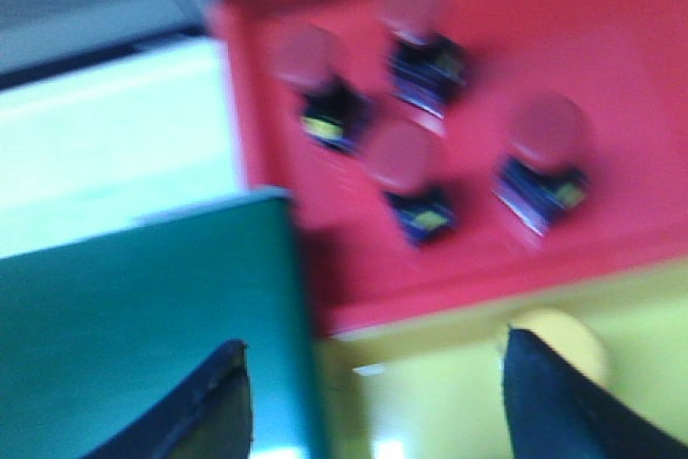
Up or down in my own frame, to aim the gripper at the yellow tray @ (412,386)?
down

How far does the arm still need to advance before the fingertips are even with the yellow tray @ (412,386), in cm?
16.3

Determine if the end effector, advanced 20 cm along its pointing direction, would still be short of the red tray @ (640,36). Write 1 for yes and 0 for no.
1

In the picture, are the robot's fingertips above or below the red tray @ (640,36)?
below

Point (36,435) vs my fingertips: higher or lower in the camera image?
lower

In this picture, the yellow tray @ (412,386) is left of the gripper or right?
right

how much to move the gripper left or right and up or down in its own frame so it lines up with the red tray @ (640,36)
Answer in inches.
6.5 right; 2.0 up

